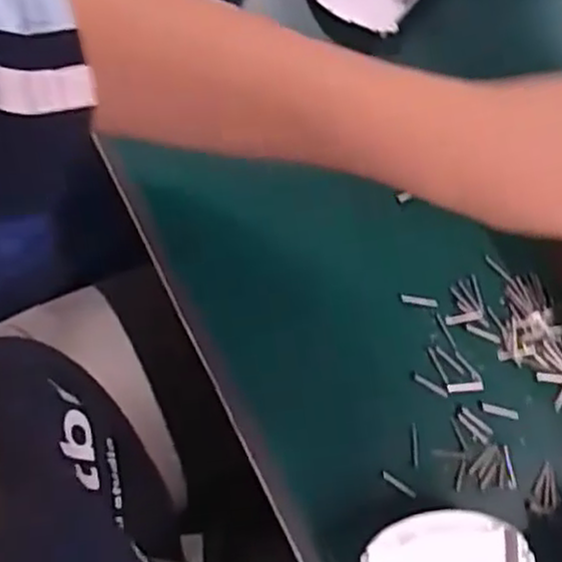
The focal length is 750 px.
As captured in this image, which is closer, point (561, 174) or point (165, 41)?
point (561, 174)

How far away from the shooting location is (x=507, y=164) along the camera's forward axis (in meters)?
0.287

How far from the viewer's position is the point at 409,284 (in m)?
0.397

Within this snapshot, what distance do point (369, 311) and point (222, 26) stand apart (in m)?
0.165

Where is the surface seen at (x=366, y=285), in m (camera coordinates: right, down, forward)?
(0.046, 0.002, 0.399)

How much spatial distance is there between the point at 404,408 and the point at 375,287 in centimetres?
6.5

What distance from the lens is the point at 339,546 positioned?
1.220 feet

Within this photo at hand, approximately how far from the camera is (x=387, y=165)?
0.970 feet

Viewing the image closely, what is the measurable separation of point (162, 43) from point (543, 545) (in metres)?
0.289

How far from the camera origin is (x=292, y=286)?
40.1cm

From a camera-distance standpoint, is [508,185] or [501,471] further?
[501,471]

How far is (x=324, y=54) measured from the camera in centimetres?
30.1

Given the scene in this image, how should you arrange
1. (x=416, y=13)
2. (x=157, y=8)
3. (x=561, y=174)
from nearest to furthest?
1. (x=561, y=174)
2. (x=157, y=8)
3. (x=416, y=13)

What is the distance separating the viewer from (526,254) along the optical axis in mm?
403

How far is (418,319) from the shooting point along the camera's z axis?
1.294 feet

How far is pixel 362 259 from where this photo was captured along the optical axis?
1.316 feet

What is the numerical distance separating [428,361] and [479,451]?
52 mm

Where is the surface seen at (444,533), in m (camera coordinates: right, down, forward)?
(0.072, 0.111, 0.328)

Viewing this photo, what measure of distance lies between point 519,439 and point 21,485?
236 millimetres

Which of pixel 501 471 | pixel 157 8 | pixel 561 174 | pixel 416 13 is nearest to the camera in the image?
pixel 561 174

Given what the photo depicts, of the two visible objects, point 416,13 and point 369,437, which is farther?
point 416,13

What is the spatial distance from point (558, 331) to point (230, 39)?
222 millimetres

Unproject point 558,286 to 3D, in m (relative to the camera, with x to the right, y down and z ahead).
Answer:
(0.150, 0.003, 0.396)
